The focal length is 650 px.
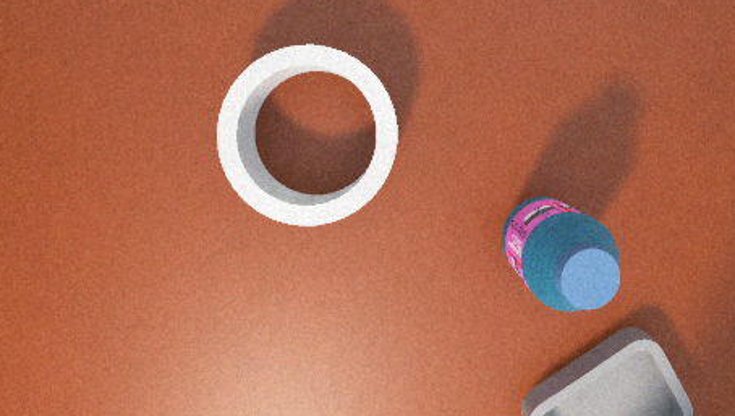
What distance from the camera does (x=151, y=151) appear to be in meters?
0.399

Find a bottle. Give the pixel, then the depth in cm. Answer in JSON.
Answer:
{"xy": [562, 254], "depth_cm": 30.4}

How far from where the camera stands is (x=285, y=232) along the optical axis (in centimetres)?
40.4

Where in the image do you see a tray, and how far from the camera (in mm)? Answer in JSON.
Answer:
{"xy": [607, 410], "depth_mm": 410}

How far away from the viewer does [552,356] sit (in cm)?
40.9

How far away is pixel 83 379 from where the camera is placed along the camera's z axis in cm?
42.4

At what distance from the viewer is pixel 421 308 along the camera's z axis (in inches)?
16.04

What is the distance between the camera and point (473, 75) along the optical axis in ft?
1.266
